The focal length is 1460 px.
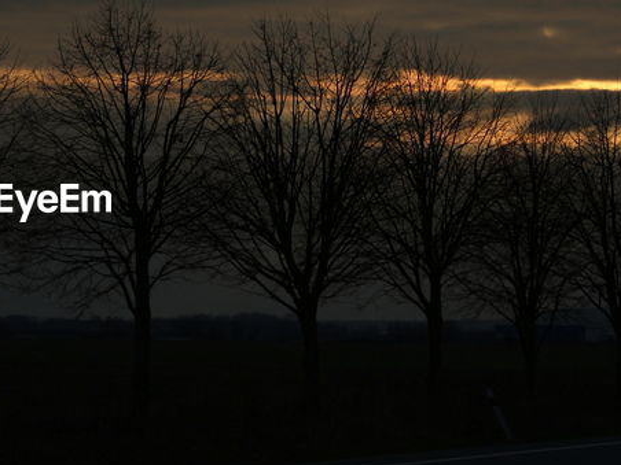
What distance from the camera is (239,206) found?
35.5m

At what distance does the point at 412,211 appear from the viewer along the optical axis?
40.8 m

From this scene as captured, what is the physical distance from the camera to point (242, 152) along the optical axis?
35.8 meters

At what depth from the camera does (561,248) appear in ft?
155

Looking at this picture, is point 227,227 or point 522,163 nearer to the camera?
point 227,227

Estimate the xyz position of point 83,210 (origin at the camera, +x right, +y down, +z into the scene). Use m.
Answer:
(-5.04, -0.49, 32.27)

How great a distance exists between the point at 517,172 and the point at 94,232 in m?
16.8

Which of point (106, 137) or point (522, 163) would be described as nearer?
point (106, 137)

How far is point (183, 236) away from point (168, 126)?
2.63 m

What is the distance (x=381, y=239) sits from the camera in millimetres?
39587

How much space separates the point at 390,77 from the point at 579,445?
14825 mm

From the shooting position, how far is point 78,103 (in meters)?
32.5

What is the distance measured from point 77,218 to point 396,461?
12.4 m

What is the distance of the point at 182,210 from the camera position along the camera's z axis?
1300 inches

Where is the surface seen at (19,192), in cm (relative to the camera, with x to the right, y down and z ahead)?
(-630, -86, 3148)

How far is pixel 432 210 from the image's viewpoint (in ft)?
133

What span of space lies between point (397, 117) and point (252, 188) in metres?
5.40

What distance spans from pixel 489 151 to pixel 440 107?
2283 millimetres

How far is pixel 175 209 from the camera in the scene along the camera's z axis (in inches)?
1294

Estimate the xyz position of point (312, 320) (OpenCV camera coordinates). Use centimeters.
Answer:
(4, 215, 3596)
